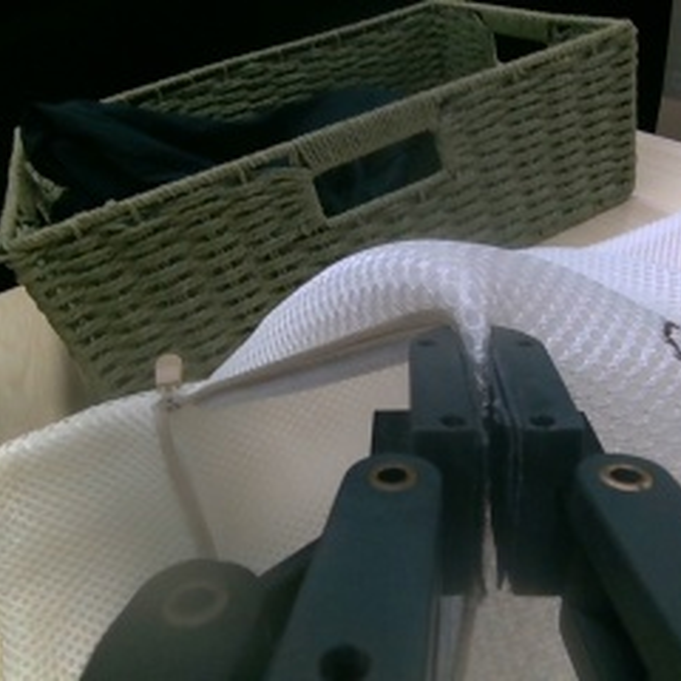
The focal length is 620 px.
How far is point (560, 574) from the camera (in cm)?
7.8
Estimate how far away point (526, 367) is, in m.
0.095
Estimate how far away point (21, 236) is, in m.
0.285
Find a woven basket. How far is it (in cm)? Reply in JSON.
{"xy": [154, 276], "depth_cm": 31.9}
